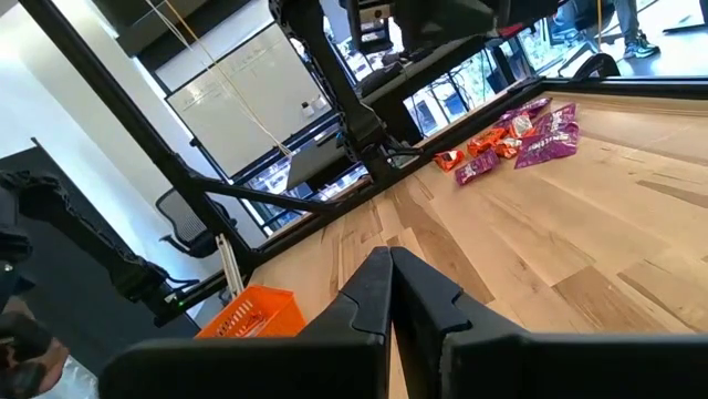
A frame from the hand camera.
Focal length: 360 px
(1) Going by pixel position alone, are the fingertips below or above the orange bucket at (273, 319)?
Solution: above
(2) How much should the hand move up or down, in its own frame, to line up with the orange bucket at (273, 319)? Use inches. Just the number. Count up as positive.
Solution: -8.8
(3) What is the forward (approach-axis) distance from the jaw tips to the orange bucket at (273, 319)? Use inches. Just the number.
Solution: 9.9
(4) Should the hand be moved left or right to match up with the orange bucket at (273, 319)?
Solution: left
